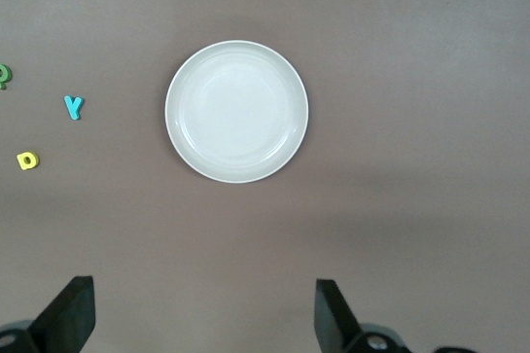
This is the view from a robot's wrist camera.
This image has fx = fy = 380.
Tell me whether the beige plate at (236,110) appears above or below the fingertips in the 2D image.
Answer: above
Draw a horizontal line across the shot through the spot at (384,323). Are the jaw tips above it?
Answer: yes
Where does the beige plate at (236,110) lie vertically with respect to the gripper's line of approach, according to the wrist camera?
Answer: up: 7.3 centimetres
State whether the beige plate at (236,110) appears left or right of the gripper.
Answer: right
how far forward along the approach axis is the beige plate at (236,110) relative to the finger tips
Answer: 38.6 centimetres
